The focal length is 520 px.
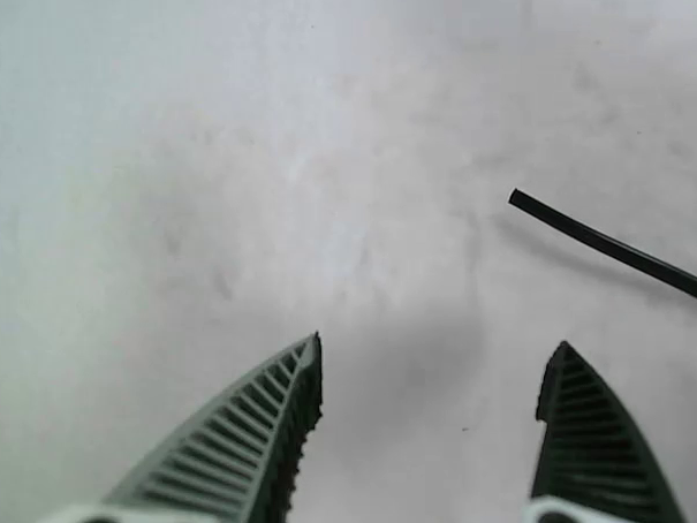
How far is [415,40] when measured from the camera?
0.158 m

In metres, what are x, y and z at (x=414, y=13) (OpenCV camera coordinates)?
(0.020, -0.075, 0.159)

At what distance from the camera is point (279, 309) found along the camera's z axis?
156 mm

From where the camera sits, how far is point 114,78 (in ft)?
0.596

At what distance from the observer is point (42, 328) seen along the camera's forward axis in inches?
6.83

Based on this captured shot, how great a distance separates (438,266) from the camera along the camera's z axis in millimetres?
147

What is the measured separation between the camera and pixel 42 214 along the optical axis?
18.1cm

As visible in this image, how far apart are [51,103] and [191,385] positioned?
0.115 meters

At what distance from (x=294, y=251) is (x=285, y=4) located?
0.082m

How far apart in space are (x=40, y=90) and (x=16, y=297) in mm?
76

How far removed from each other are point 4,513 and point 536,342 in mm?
172

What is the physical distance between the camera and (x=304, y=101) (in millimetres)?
164

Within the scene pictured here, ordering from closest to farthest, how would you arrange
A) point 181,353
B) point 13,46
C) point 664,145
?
point 664,145
point 181,353
point 13,46

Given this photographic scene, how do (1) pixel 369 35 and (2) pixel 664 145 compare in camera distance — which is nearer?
(2) pixel 664 145

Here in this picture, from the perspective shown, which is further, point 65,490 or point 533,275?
point 65,490

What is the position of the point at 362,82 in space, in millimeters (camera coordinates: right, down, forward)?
(4, -55, 160)

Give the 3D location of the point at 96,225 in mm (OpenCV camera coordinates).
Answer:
(-85, -12, 175)

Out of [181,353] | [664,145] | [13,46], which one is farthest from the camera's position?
[13,46]

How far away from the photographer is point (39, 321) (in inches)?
6.86

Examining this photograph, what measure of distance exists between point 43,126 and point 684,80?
204 mm

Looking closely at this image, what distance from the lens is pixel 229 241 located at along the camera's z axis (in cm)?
16.3

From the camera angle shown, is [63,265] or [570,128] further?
[63,265]

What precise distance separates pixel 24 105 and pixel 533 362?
0.635 ft
